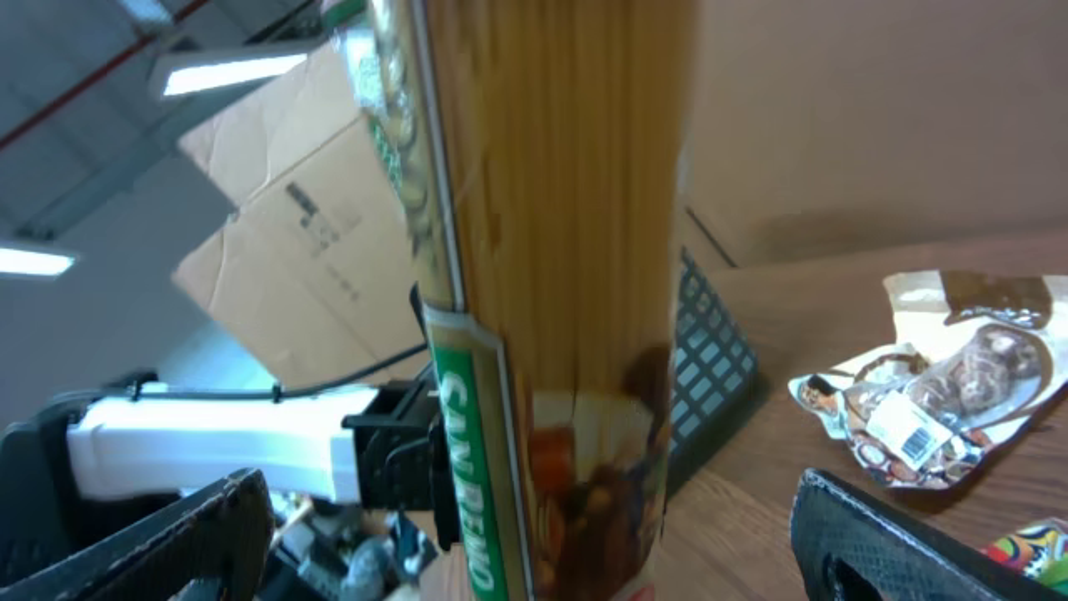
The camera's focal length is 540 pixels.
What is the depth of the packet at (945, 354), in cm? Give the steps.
Physical size ≈ 14.4 cm
Endpoints: (891, 304), (1022, 426)
Size in the image = √((1022 - 891)² + (426 - 304)²) = 179 px
Distance = focal length × physical size / size in the image = 540 × 14.4 / 179 = 43.4 cm
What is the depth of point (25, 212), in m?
2.59
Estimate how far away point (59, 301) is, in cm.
268.2
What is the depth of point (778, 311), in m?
0.78
